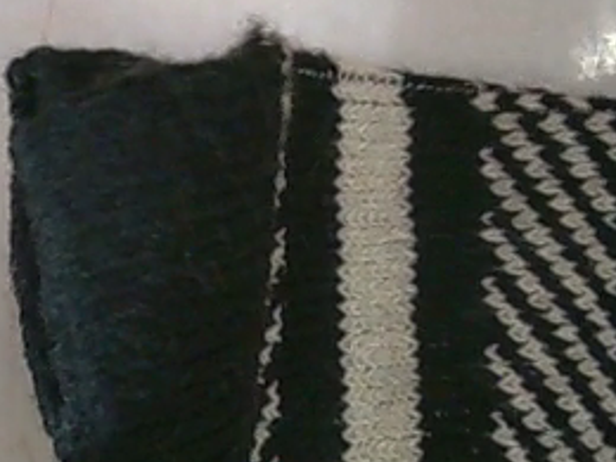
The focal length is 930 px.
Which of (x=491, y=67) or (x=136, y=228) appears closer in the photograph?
(x=136, y=228)

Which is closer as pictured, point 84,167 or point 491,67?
point 84,167

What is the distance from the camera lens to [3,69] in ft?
0.368

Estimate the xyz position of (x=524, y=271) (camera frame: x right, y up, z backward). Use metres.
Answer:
(0.025, -0.005, -0.117)

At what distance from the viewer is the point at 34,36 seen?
11.4 cm

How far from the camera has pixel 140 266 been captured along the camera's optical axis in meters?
0.069

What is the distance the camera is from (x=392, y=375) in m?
0.111

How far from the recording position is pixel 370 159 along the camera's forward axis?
11.4cm

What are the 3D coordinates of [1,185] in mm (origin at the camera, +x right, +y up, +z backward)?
(-38, 6, -110)

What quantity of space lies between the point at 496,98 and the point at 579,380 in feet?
0.117

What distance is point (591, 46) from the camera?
131 millimetres

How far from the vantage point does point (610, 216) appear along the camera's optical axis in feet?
0.394

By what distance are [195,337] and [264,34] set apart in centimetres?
5.3

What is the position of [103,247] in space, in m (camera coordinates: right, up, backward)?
(-0.015, -0.001, -0.068)

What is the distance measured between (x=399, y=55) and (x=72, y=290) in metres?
0.070

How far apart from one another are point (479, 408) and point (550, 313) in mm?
14

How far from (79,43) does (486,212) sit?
0.054 m

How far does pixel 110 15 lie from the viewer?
116 mm

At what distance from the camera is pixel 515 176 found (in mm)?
118

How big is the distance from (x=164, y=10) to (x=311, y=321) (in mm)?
43
